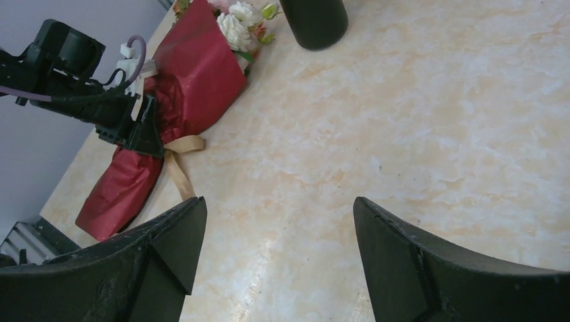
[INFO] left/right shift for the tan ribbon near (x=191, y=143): 164 mm to the left
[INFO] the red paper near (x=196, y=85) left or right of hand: left
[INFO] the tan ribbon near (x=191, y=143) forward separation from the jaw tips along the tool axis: 282 mm
